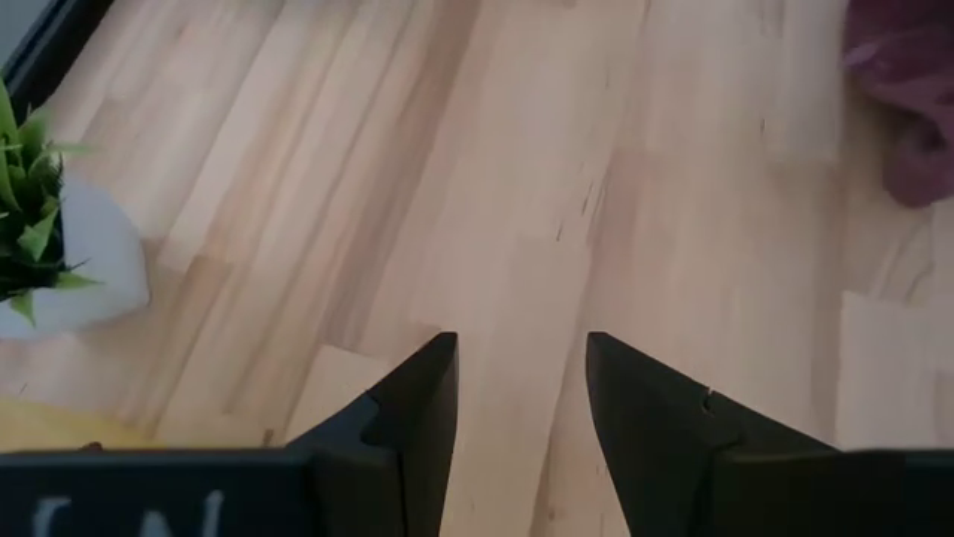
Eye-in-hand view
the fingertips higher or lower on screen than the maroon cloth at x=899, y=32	lower
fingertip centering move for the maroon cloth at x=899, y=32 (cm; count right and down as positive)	25.0, -9.5
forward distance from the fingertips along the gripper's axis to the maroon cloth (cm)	23.6
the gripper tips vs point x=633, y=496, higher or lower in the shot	higher
